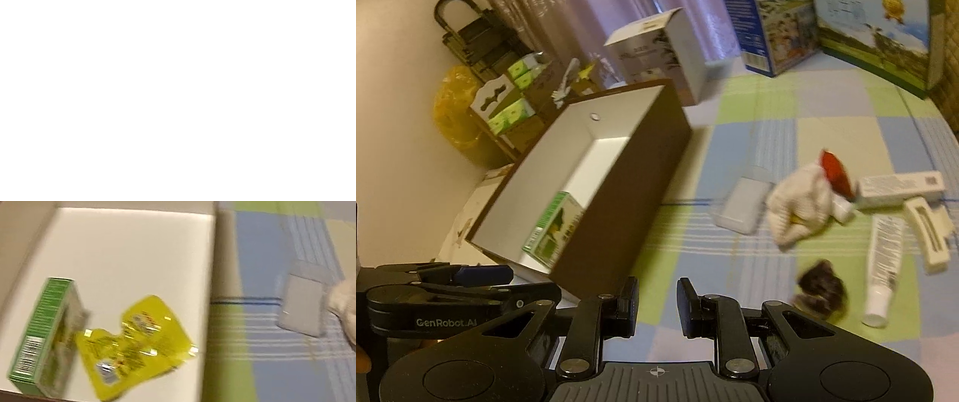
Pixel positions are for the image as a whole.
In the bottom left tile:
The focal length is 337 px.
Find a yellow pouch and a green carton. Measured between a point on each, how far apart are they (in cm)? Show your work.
Yellow pouch: pixel (135, 348), depth ~ 31.6 cm
Green carton: pixel (49, 337), depth ~ 26.5 cm
Gap across the image ~ 6.7 cm
Depth gap = 31.6 - 26.5 = 5.1 cm
Total distance = sqrt(gap across the image**2 + depth gap**2) = sqrt(6.7**2 + 5.1**2) = 8.4 cm
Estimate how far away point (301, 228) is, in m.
0.472
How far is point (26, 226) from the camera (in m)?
0.359
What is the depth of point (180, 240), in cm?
42.4
